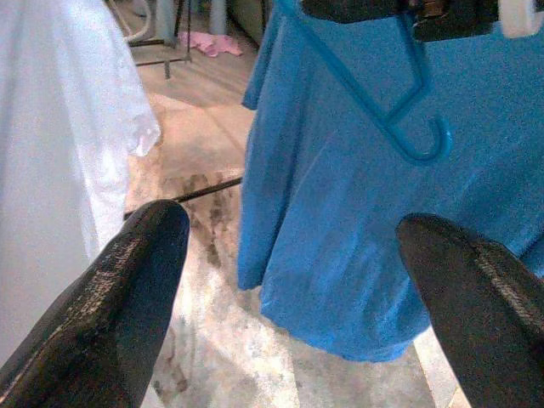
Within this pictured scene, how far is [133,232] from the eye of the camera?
0.246ft

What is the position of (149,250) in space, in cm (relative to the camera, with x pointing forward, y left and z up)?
(7.2, 2.7, -0.9)

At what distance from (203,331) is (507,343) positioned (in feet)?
2.472

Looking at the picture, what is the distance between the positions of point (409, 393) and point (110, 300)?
845 millimetres

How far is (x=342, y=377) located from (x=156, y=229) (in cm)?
77.1

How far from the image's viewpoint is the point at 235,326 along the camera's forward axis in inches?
29.96

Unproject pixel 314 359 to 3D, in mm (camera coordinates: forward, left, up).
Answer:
(748, -84, -335)

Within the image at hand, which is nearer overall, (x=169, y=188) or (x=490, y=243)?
(x=490, y=243)

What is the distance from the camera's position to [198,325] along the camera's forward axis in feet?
2.458

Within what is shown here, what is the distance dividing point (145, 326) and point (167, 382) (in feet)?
2.345

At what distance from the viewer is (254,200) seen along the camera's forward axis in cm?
51.8

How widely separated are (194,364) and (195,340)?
47mm

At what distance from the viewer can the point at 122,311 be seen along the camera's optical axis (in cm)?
6.2

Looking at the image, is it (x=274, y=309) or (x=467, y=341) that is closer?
(x=467, y=341)

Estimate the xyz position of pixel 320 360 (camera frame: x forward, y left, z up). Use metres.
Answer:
(0.748, -0.095, -0.338)

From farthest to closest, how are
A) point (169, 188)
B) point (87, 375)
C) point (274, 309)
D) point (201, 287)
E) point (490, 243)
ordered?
point (169, 188) → point (201, 287) → point (274, 309) → point (490, 243) → point (87, 375)

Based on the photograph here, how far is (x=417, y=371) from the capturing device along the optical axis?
0.775 meters

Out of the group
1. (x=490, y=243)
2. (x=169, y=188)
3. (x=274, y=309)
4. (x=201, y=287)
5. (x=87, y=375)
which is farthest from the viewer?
(x=169, y=188)

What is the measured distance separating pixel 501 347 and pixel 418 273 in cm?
3.0

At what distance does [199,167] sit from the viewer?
3.758 feet

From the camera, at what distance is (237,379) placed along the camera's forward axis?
700mm

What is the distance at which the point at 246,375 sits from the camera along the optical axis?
2.323 ft

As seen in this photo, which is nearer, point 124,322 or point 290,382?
point 124,322
